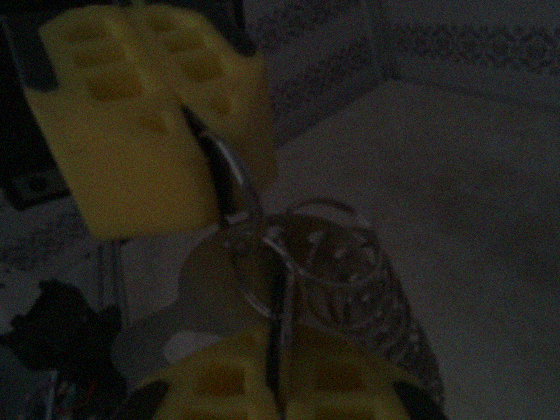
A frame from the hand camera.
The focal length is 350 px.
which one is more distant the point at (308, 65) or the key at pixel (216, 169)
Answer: point at (308, 65)
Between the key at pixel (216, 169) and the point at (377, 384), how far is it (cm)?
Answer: 5
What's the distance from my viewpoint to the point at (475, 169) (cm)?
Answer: 49
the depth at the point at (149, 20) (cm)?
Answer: 9
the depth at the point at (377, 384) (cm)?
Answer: 6
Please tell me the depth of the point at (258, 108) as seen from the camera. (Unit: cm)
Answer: 7
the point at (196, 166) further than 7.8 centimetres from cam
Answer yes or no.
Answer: No
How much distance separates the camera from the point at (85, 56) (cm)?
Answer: 7
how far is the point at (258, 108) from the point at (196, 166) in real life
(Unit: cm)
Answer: 2
